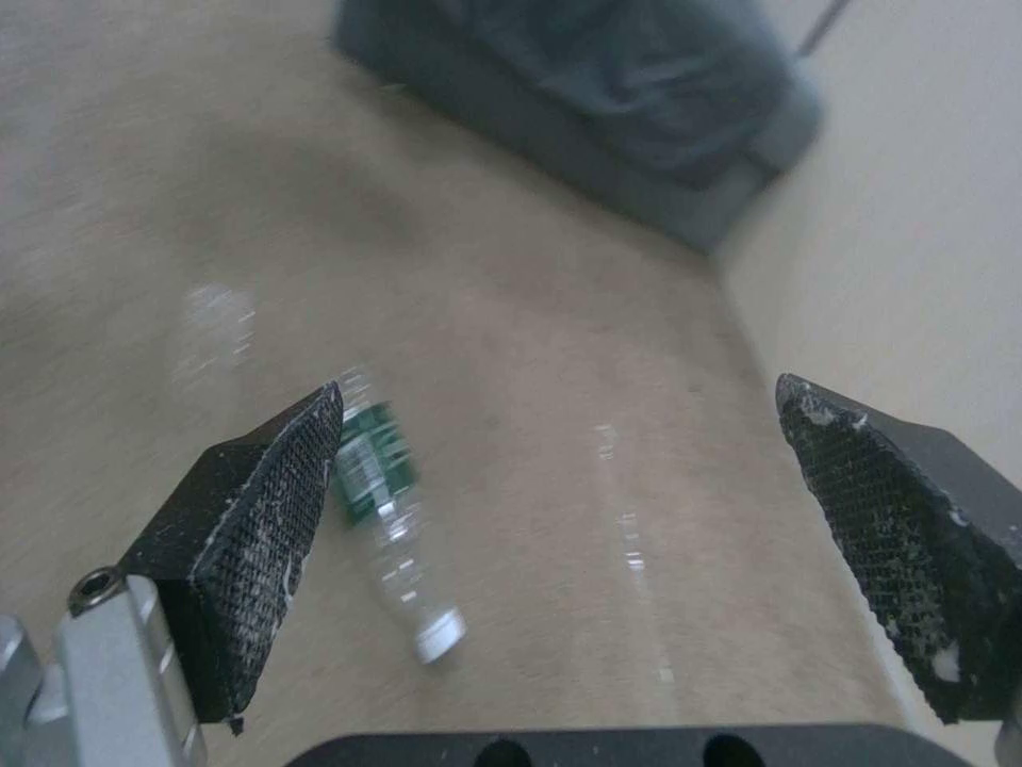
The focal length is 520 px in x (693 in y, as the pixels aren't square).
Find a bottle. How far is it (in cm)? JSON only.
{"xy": [374, 472], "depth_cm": 38.7}
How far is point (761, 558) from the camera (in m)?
0.643
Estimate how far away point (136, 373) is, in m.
0.390
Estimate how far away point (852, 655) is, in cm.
64.3
